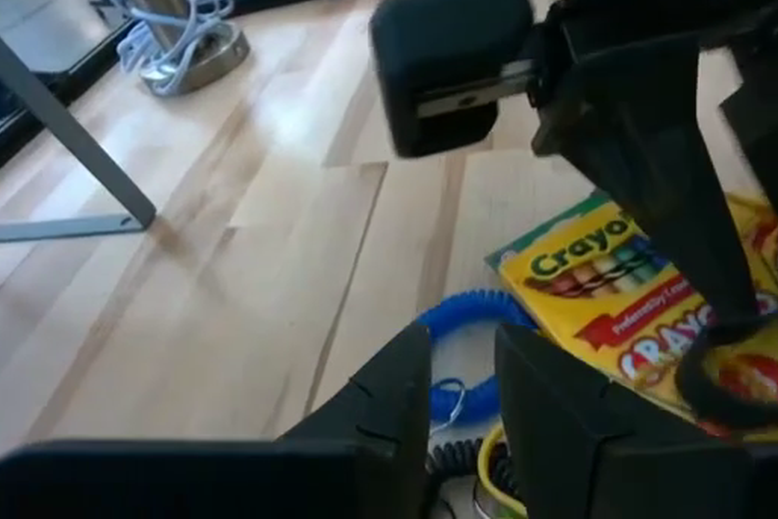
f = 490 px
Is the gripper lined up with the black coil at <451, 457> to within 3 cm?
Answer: no
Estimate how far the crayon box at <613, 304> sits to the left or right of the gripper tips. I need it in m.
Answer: The side offset from the fingertips to the crayon box at <613, 304> works out to 0.050 m to the right.
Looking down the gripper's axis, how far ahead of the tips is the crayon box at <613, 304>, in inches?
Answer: Along the gripper's pointing direction, the crayon box at <613, 304> lies ahead of the fingertips by 1.6 in.
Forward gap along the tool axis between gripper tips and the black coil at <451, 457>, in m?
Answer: The approach depth from the fingertips to the black coil at <451, 457> is about 0.017 m.
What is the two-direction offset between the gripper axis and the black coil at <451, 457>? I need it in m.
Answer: The in-plane displacement from the gripper axis to the black coil at <451, 457> amounts to 0.001 m to the left and 0.050 m down.
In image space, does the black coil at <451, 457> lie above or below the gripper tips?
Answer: The black coil at <451, 457> appears below the gripper tips in the photo.
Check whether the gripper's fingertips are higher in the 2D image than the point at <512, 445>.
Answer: Yes.
